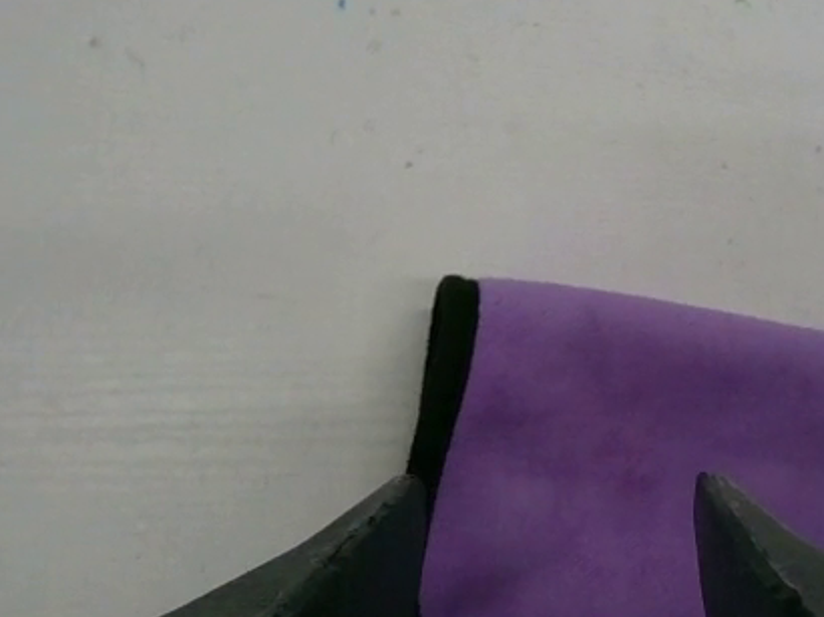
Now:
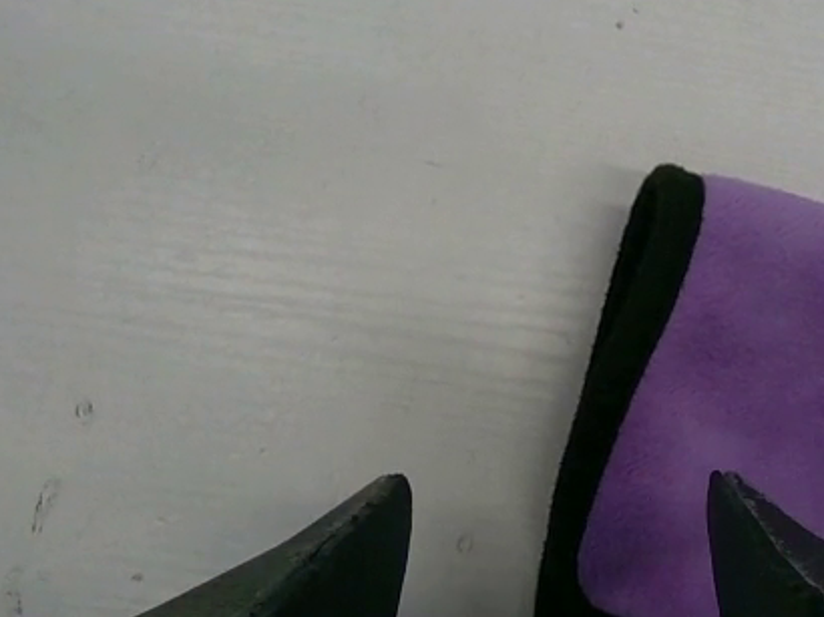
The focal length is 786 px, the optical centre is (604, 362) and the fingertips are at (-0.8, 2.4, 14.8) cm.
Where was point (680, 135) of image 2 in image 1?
[467, 247]
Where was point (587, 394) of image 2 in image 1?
[413, 467]
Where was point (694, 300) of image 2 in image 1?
[483, 379]
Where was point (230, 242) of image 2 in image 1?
[90, 384]
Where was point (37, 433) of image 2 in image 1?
out of view
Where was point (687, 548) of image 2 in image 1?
[517, 578]
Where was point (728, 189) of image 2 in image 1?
[499, 288]
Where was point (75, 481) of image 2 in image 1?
out of view
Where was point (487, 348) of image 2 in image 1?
[326, 442]
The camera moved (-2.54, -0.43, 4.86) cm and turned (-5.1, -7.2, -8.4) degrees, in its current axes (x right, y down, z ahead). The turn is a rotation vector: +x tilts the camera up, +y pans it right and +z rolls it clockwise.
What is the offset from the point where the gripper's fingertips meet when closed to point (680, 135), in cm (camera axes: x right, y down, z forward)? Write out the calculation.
In image 1: (467, 247)
Lens distortion: small
Without the rotation = (467, 247) rotated by (5.1, 7.2, 8.4) degrees = (589, 165)
Disparity in x = 589 - 680 = -91 px
Pixels from centre = 589 - 604 = -15 px
Depth = (focal length × move right - pixels from centre × move ahead) / disparity = (786 × (-2.54) - (-15) × 4.86) / (-91) = (-1996.44 - (-72.9)) / (-91) = -1923.54 / (-91) = 21.1 cm
Right of the camera = (x - centre x) × depth / focal length = (680 - 604) × 21.1 / 786 = 2.0 cm
Down from the camera = (y - centre y) × depth / focal length = (135 - 362) × 21.1 / 786 = -6.1 cm
Offset = (right, down, depth) - fingertips = (2.0, -6.1, 21.1) - (-0.8, 2.4, 14.8) = (2.8, -8.5, 6.3) cm
Between the fingers? no
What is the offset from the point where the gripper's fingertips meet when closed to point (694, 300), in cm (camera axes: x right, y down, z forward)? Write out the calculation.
In image 1: (483, 379)
Lens distortion: small
Without the rotation = (483, 379) rotated by (5.1, 7.2, 8.4) degrees = (586, 299)
Disparity in x = 586 - 694 = -108 px
Pixels from centre = 586 - 604 = -18 px
Depth = (focal length × move right - pixels from centre × move ahead) / disparity = (786 × (-2.54) - (-18) × 4.86) / (-108) = (-1996.44 - (-87.48)) / (-108) = -1908.96 / (-108) = 17.7 cm
Right of the camera = (x - centre x) × depth / focal length = (694 - 604) × 17.7 / 786 = 2.0 cm
Down from the camera = (y - centre y) × depth / focal length = (300 - 362) × 17.7 / 786 = -1.4 cm
Offset = (right, down, depth) - fingertips = (2.0, -1.4, 17.7) - (-0.8, 2.4, 14.8) = (2.8, -3.8, 2.9) cm
Between the fingers? no
